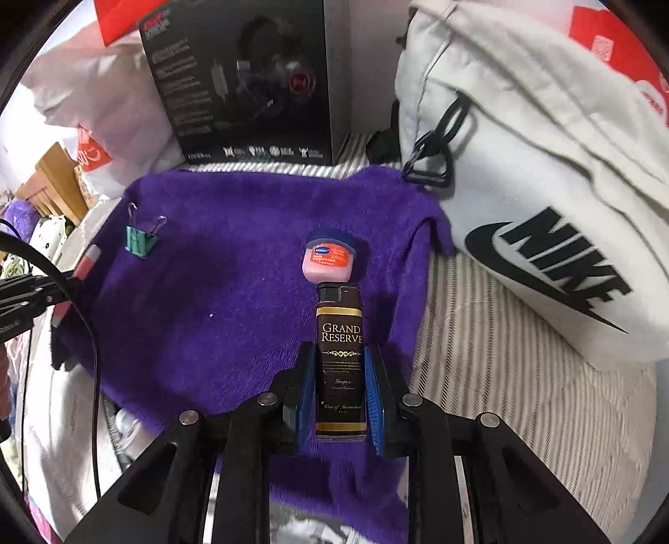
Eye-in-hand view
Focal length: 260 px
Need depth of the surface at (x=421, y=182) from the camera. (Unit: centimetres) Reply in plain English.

The depth of the surface at (x=421, y=182) is 14.8 centimeters.

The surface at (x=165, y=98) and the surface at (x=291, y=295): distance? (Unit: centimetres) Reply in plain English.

Taking depth into account, the surface at (x=165, y=98) and the surface at (x=291, y=295) are 28.3 centimeters apart.

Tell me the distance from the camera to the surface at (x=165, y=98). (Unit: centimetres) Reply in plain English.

In this image, the depth of the surface at (x=165, y=98) is roughly 18.8 centimeters.

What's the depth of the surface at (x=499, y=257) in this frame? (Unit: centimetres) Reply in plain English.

From the lens, the surface at (x=499, y=257) is about 15.0 centimeters away.

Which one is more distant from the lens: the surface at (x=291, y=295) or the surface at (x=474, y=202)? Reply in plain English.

Of the pair the surface at (x=291, y=295) and the surface at (x=474, y=202), the one farther out is the surface at (x=291, y=295).

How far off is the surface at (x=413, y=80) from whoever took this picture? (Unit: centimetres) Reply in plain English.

From the lens, the surface at (x=413, y=80) is about 12.1 centimeters away.

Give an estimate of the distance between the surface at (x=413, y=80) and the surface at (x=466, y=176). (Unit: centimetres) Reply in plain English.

The estimated distance from the surface at (x=466, y=176) to the surface at (x=413, y=80) is 7.3 centimeters.

